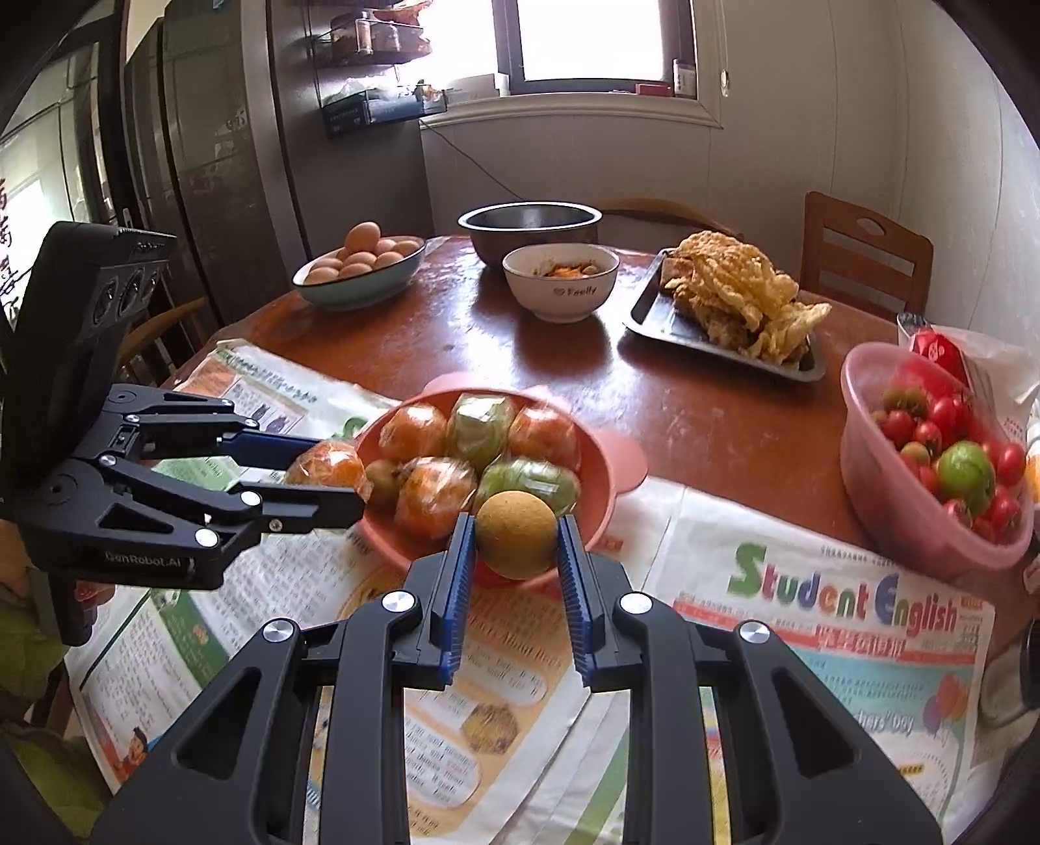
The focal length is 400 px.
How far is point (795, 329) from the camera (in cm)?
28.6
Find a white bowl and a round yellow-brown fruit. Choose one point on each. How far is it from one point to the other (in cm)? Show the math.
White bowl: at (563, 280), depth ≈ 32.7 cm
Round yellow-brown fruit: at (515, 533), depth ≈ 11.0 cm
Difference in the image plane ≈ 16.3 cm
Depth difference = 32.7 − 11.0 = 21.7 cm
Straight-line distance = √(difference in the image plane² + depth difference²) = √(16.3² + 21.7²) = 27.1 cm
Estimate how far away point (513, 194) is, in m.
1.086
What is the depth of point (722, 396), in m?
0.288
